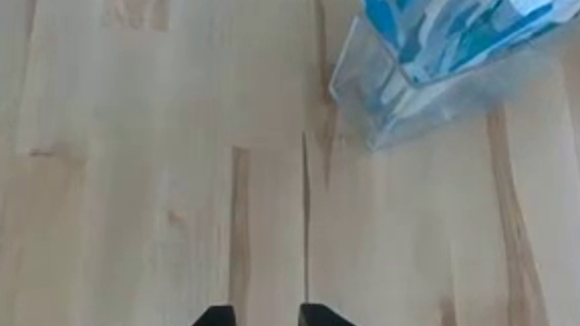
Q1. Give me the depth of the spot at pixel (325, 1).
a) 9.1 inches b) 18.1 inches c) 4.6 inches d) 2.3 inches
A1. b

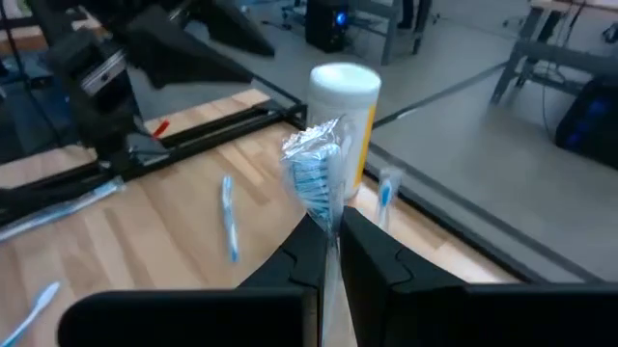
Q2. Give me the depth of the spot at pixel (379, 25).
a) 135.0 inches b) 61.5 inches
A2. a

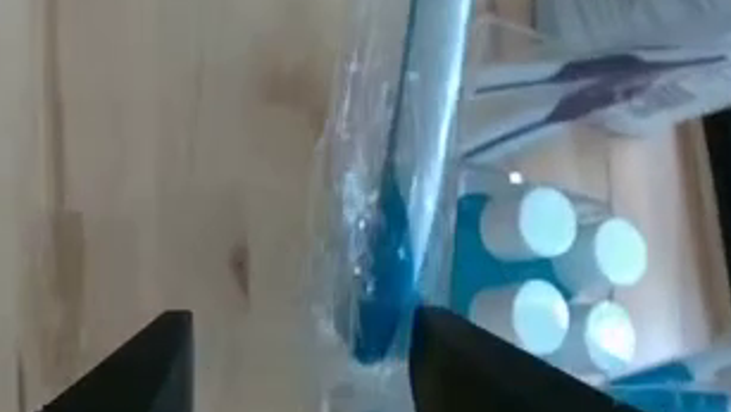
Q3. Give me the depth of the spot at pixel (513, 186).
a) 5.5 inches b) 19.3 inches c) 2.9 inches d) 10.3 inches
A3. d

